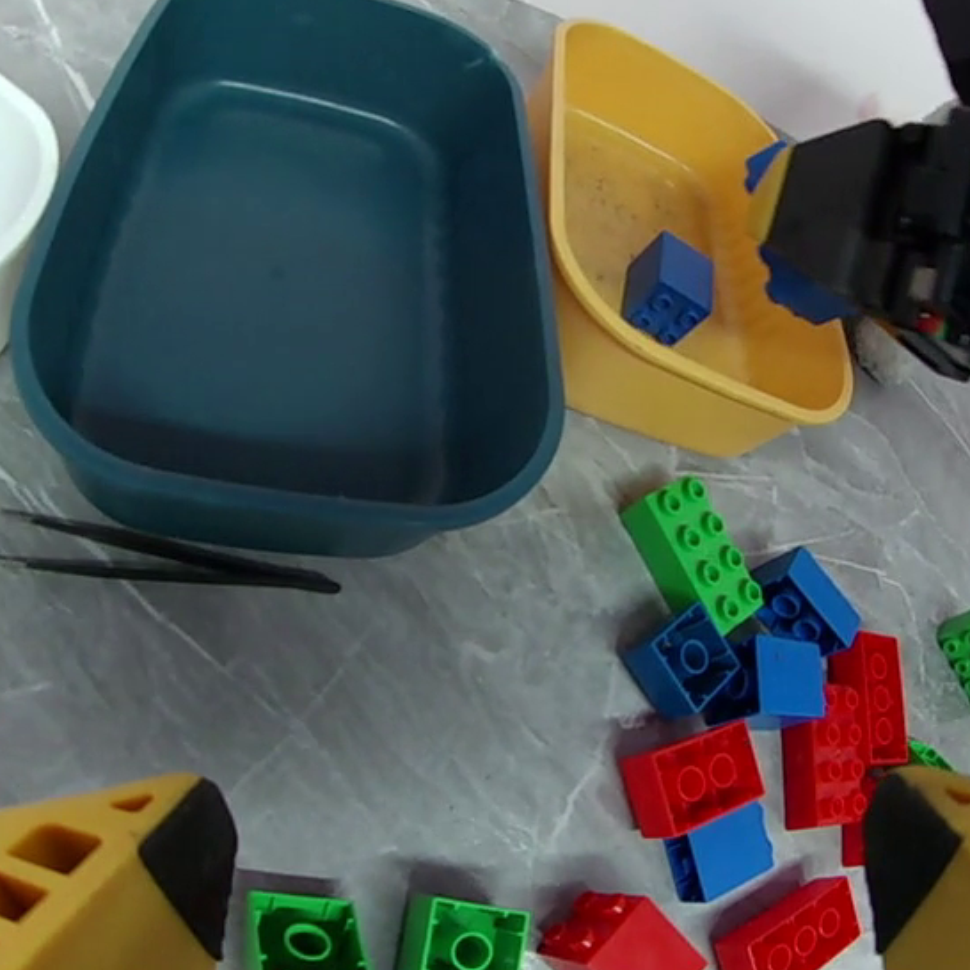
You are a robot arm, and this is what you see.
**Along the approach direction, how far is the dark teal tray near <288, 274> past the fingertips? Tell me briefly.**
The approach-axis offset between the TCP and the dark teal tray near <288, 274> is 8 inches.

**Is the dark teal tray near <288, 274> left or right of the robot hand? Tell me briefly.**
Relative to the end effector, the dark teal tray near <288, 274> falls on the left.

